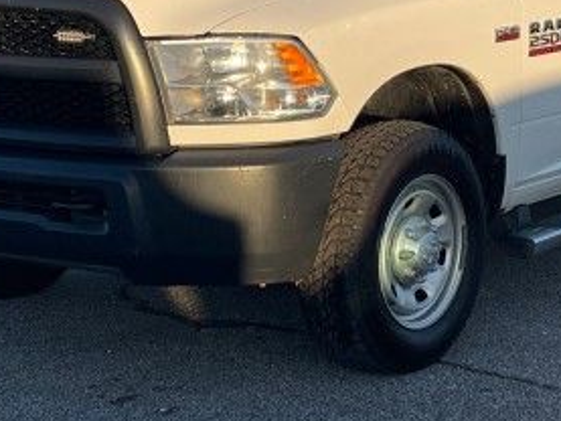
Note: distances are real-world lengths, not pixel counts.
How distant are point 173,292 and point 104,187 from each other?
1.73 metres

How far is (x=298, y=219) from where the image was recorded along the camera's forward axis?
4.79 m

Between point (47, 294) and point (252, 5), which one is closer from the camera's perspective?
point (252, 5)

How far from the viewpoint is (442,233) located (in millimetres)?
5409

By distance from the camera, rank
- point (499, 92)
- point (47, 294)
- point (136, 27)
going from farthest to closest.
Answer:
point (47, 294), point (499, 92), point (136, 27)

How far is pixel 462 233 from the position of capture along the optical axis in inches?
214

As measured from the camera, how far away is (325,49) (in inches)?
189

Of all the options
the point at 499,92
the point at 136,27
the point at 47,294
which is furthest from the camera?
the point at 47,294

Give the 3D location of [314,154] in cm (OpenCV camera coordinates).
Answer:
(11, -17, 480)

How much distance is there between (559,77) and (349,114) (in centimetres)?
121

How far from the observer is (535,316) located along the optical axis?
6001mm

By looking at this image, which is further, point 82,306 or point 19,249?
point 82,306

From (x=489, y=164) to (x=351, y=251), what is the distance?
0.93 metres

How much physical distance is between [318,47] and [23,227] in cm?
107

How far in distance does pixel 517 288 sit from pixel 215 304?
126 centimetres

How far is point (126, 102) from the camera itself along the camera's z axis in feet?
15.4

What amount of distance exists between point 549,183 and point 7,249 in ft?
6.93

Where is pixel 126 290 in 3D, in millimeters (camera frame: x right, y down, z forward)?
(-629, 326, 6453)

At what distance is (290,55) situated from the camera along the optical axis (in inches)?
186

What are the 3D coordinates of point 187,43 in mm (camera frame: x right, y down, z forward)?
(-280, -503, 4662)

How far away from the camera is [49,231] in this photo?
190 inches

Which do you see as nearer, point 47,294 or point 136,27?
point 136,27

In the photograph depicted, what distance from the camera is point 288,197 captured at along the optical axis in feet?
15.6
